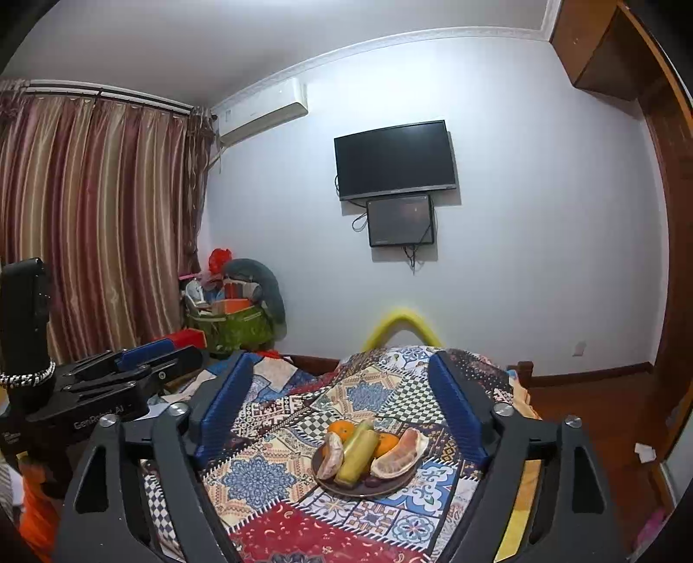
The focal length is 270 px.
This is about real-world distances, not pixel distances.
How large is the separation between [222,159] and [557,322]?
9.583 feet

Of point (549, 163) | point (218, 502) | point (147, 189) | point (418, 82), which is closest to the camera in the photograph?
point (218, 502)

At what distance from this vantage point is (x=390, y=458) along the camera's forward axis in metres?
0.386

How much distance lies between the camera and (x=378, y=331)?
1.729 meters

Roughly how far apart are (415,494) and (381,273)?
56.46 inches

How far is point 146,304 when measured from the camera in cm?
161.2

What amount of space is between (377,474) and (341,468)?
0.060m

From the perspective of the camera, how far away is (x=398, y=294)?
1.661 m

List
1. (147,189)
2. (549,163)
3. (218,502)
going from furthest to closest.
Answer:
(147,189), (549,163), (218,502)

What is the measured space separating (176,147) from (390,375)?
7.868 feet

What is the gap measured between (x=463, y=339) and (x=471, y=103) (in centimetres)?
151.1

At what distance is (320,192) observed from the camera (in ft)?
5.775

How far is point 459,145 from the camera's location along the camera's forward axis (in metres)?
1.333

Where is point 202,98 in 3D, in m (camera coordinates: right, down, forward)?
(-1.252, -1.732, 1.763)

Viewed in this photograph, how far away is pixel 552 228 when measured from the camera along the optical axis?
118.6cm

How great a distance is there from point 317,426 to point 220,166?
234.0 centimetres

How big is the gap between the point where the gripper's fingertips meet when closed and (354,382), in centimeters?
65.8

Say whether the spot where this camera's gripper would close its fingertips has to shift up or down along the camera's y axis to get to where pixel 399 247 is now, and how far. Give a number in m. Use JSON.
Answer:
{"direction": "up", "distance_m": 0.282}

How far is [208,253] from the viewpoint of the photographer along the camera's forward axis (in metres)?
2.255

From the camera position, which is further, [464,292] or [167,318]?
[167,318]

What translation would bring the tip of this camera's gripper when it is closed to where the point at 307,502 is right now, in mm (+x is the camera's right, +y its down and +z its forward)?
(-53, 311, 200)

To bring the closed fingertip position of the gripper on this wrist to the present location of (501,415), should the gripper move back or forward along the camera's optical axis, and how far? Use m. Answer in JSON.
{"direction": "back", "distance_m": 0.051}

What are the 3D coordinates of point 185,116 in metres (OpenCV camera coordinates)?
(-1.446, -1.605, 1.829)

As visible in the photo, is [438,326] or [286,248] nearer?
[438,326]

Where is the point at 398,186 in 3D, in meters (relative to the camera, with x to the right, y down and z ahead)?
(0.347, -0.590, 1.471)

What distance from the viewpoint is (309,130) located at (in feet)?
5.600

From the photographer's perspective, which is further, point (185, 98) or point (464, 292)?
point (185, 98)
